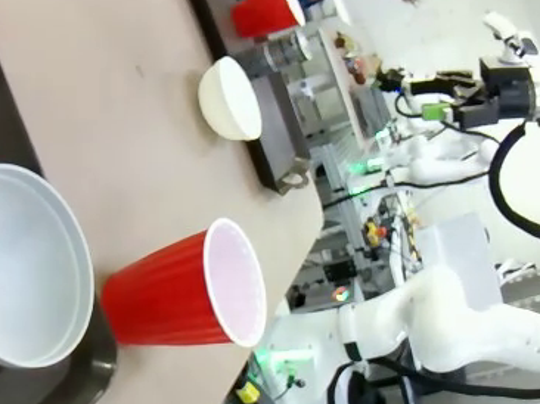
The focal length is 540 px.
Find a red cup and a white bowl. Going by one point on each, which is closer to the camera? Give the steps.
Red cup: at (196, 291), depth ≈ 35.7 cm
White bowl: at (6, 254), depth ≈ 30.8 cm
Comparison: 30.8 < 35.7
Closer to the camera: white bowl
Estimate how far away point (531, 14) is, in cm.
345.5
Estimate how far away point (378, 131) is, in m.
2.428
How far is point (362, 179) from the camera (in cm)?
243.0
